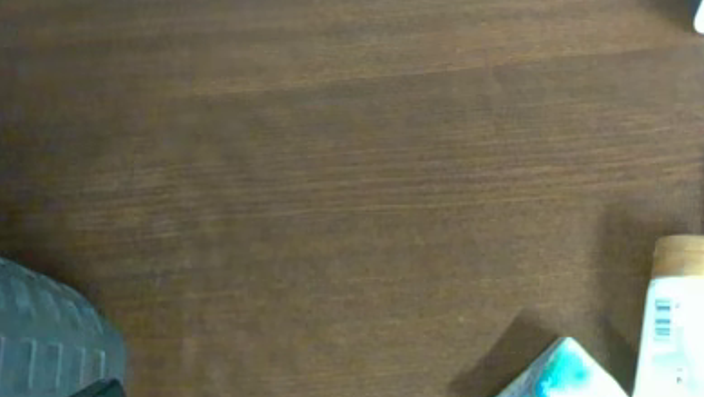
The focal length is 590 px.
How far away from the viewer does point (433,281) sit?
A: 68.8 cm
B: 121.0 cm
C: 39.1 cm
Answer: C
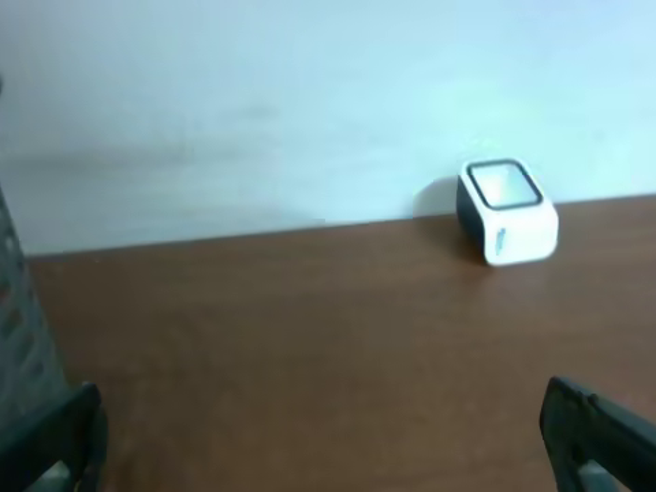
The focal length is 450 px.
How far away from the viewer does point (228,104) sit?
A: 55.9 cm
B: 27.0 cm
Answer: A
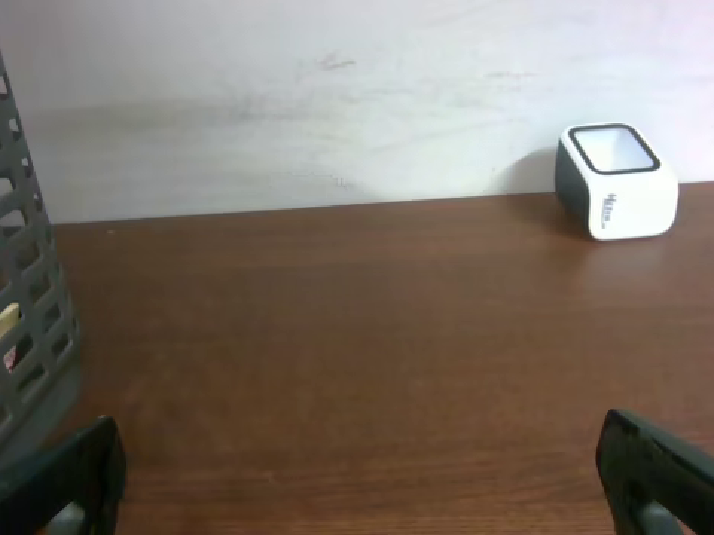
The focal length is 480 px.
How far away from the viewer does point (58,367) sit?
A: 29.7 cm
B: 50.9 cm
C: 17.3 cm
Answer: A
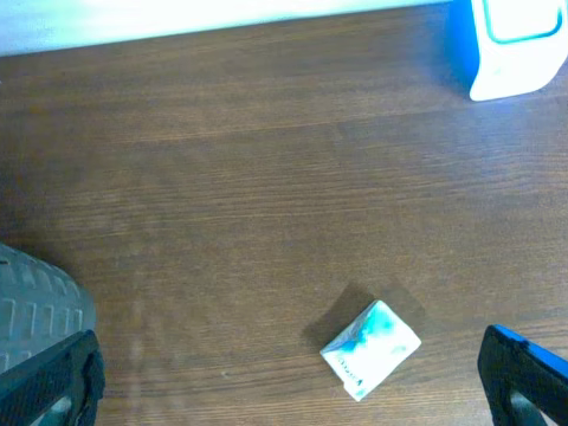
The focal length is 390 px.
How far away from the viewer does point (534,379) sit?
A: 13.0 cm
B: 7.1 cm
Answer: B
